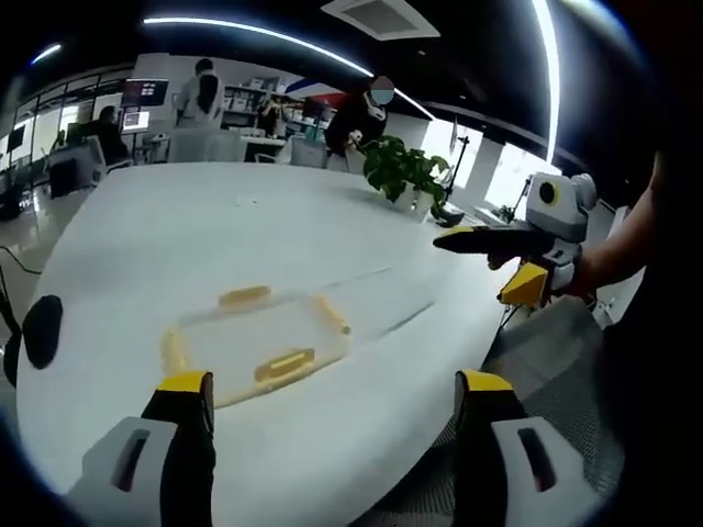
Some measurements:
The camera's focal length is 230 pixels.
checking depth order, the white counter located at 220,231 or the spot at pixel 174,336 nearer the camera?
The spot at pixel 174,336
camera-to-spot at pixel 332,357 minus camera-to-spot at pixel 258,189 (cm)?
-43.0 centimetres
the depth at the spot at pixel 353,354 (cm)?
24.6 centimetres
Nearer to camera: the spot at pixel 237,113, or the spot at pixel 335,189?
The spot at pixel 335,189
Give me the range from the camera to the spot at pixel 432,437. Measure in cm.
16.9 centimetres
